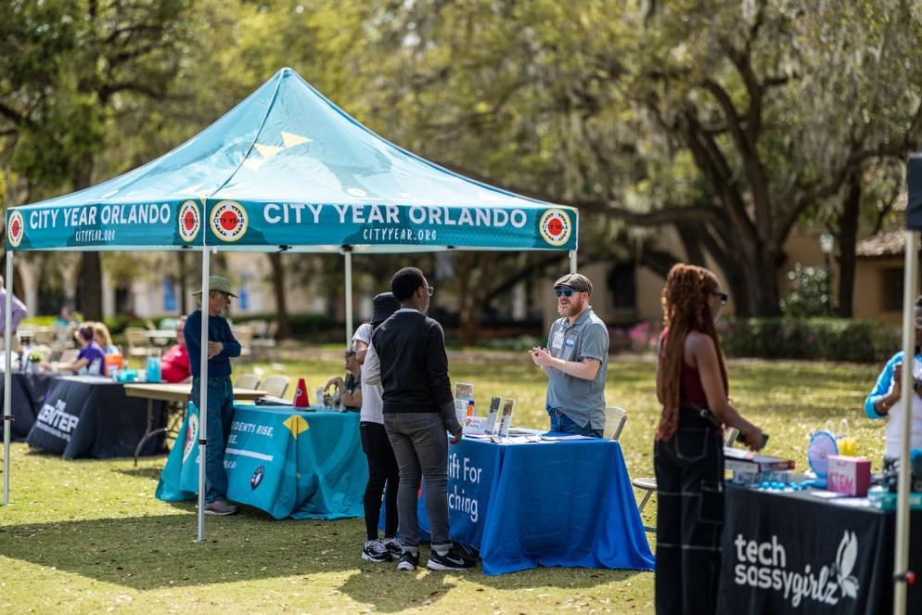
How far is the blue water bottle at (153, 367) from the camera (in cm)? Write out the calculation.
Edges: (153, 354), (153, 382)
Physical span ≈ 30.5 cm
Span in pixels = 382 - 354 = 28 px
Focal length ≈ 1190 px
Distance from the camera = focal length * physical span / span in pixels = 1190 * 30.5 / 28 = 1296.2 cm
